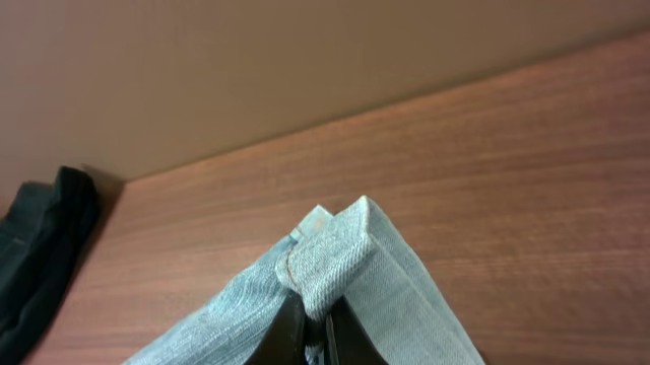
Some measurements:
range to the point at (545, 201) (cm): 21.1
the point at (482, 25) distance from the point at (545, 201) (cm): 14.1
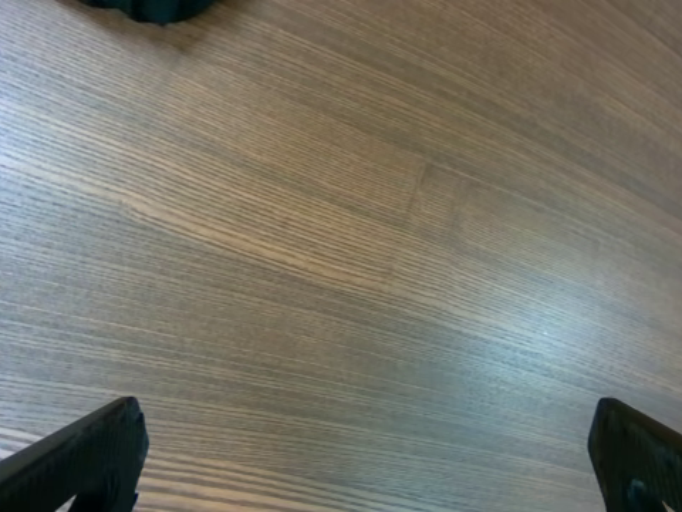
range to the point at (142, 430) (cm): 9.9
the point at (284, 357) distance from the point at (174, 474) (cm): 8.9
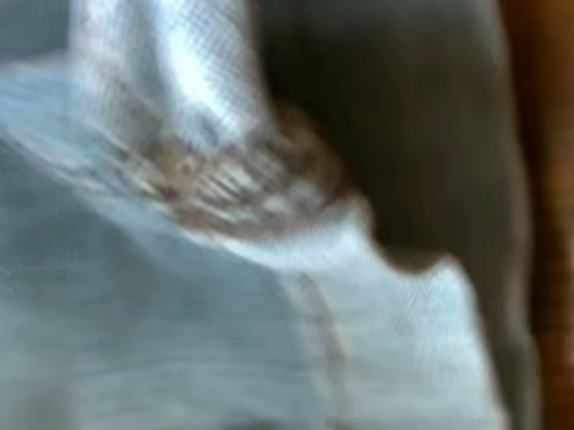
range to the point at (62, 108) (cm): 14.7
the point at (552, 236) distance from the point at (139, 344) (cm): 7.9
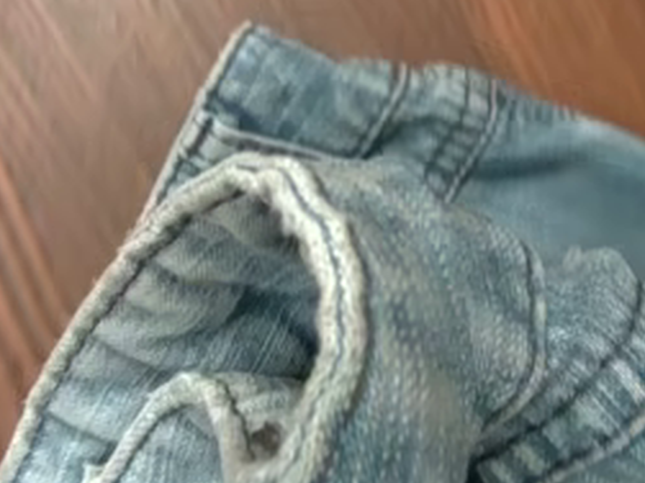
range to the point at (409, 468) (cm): 7.9
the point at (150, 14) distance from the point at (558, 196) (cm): 11.4
